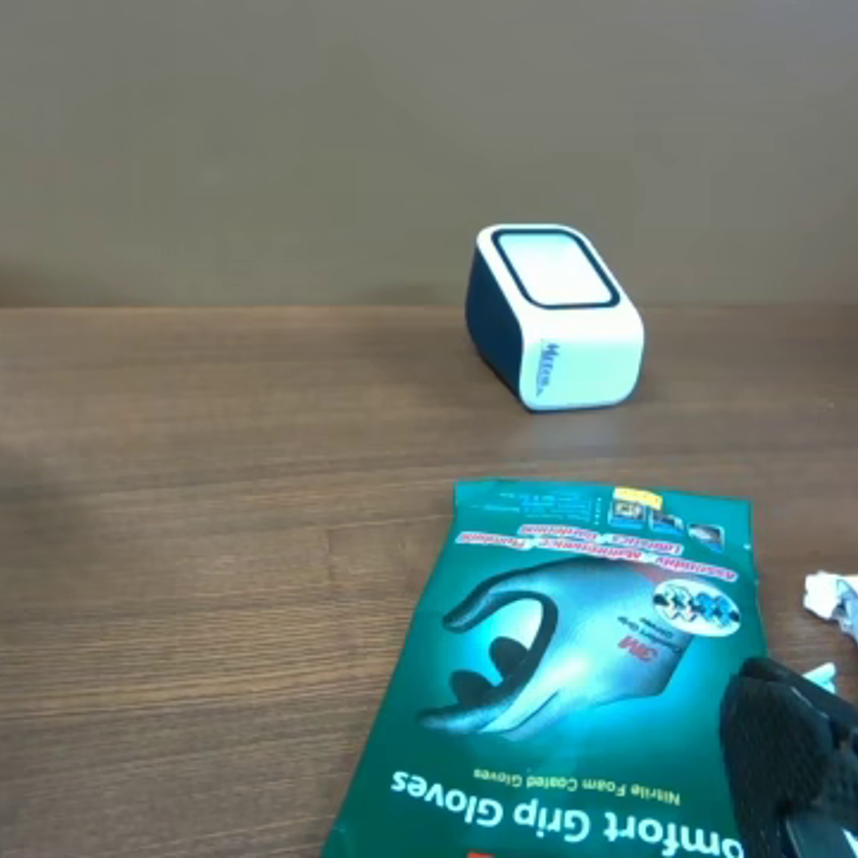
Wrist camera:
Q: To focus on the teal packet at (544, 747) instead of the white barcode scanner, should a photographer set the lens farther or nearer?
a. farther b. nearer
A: b. nearer
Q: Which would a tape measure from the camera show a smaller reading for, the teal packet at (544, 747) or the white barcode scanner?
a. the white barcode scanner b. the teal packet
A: b. the teal packet
